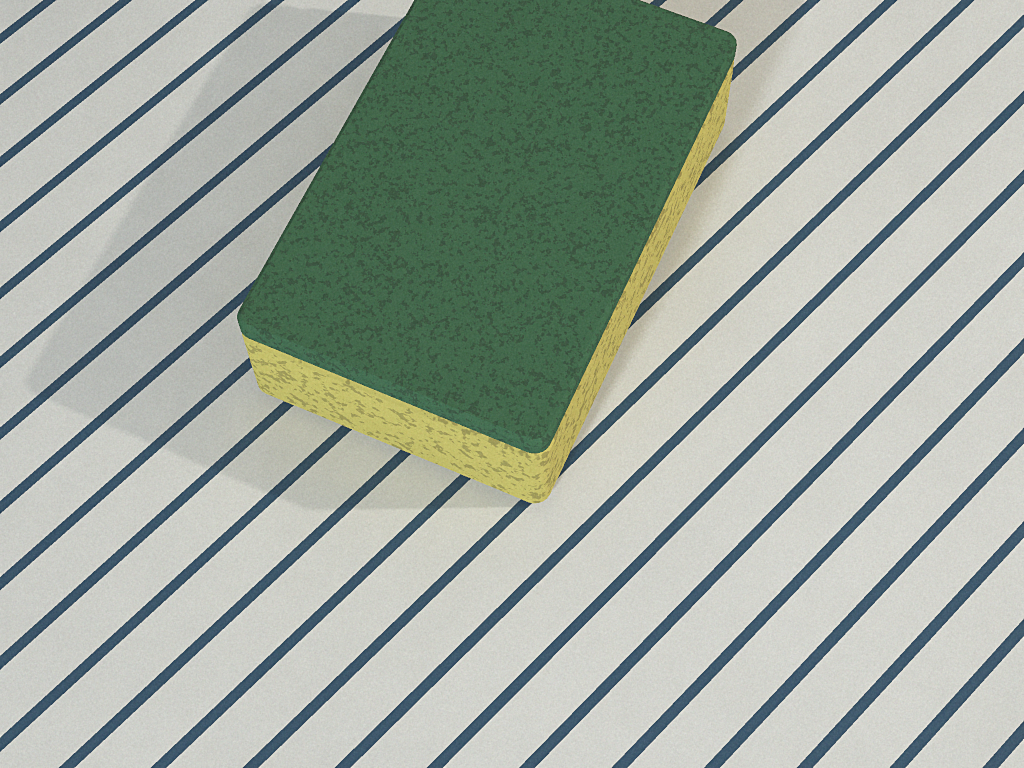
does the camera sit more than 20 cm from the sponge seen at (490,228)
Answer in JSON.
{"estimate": true}

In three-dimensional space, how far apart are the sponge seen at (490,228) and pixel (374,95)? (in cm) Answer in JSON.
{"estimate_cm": 4.2}

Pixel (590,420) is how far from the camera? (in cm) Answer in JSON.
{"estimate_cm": 42.8}

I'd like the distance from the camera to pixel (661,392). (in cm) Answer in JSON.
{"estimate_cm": 43.1}

